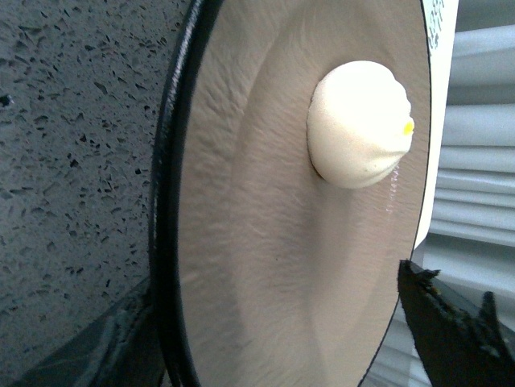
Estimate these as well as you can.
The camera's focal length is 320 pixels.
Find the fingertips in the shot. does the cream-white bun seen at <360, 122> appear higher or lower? Higher
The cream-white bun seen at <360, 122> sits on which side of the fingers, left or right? right
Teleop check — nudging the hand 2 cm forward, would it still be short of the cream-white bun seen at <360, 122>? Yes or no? Yes
